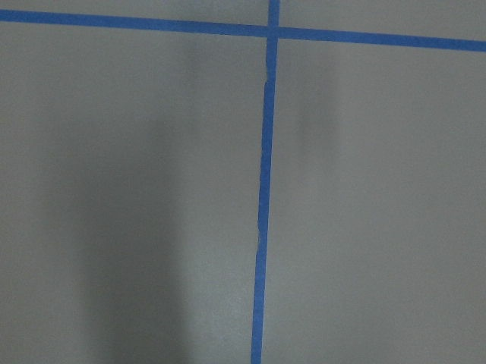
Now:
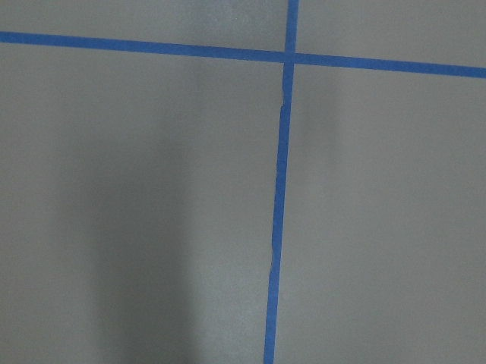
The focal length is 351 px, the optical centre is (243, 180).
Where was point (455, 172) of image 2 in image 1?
[444, 148]
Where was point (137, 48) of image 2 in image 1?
[114, 24]
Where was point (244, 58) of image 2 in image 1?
[225, 33]
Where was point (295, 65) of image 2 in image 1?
[279, 40]
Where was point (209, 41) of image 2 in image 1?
[189, 15]
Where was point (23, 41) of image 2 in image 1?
out of view
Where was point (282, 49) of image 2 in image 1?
[265, 23]
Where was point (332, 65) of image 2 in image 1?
[318, 39]
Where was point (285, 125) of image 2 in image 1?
[270, 102]
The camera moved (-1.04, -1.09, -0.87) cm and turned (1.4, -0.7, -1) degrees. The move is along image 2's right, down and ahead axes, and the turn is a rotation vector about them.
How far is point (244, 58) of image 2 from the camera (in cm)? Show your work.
Match in image 1: (225, 33)
Lens distortion: small
Without the rotation = (225, 33) rotated by (-1.4, 0.7, 1) degrees = (232, 43)
Parallax in y = 43 - 58 = -15 px
Pixels from centre = 43 - 180 = -137 px
Depth = (focal length * move down - pixels from centre * move ahead) / parallax = (351 * (-1.09) - (-137) * (-0.87)) / (-15) = (-382.59 - 119.19) / (-15) = -501.78 / (-15) = 33.5 cm
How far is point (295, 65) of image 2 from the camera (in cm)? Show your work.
Match in image 1: (279, 40)
Lens distortion: small
Without the rotation = (279, 40) rotated by (-1.4, 0.7, 1) degrees = (285, 50)
Parallax in y = 50 - 65 = -15 px
Pixels from centre = 50 - 180 = -130 px
Depth = (focal length * move down - pixels from centre * move ahead) / parallax = (351 * (-1.09) - (-130) * (-0.87)) / (-15) = (-382.59 - 113.1) / (-15) = -495.69 / (-15) = 33.0 cm
